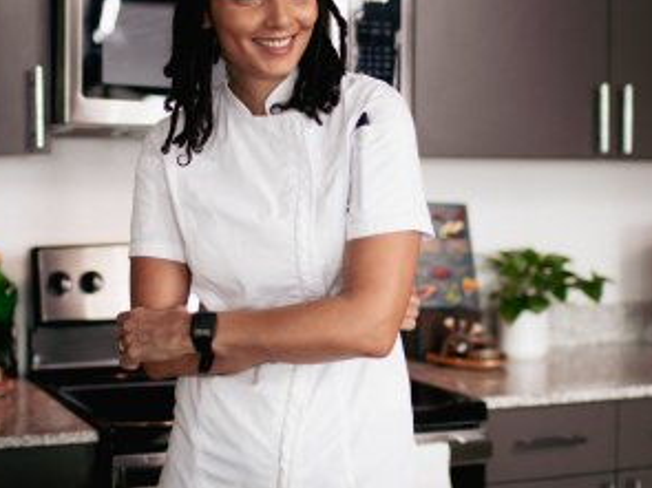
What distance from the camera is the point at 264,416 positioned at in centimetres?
169

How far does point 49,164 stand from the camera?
3052mm

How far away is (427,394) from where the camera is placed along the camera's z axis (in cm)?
281

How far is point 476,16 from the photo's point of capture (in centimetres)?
310

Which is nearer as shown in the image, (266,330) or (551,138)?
(266,330)

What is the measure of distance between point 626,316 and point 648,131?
2.03 ft

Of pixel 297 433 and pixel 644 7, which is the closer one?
pixel 297 433

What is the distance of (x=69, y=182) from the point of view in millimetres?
3071

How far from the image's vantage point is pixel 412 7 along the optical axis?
2.97m

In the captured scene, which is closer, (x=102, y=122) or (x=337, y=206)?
(x=337, y=206)

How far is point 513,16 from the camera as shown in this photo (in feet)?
10.3

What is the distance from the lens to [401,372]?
5.86 feet

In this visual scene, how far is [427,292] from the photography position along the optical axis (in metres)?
3.30

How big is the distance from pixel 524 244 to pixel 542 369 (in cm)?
51

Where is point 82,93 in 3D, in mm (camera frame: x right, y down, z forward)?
(-482, -298, 2657)

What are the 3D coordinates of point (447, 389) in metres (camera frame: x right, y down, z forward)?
(0.25, 0.30, 2.83)

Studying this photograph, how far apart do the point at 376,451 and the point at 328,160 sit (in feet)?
1.23

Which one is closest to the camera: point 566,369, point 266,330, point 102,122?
point 266,330

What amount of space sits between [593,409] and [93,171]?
1.24m

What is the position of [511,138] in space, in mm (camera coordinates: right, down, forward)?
(432, -247, 3149)

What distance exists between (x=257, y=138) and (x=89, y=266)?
135 centimetres

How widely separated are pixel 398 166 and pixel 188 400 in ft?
1.33

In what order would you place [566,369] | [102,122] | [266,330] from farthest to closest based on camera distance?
1. [566,369]
2. [102,122]
3. [266,330]
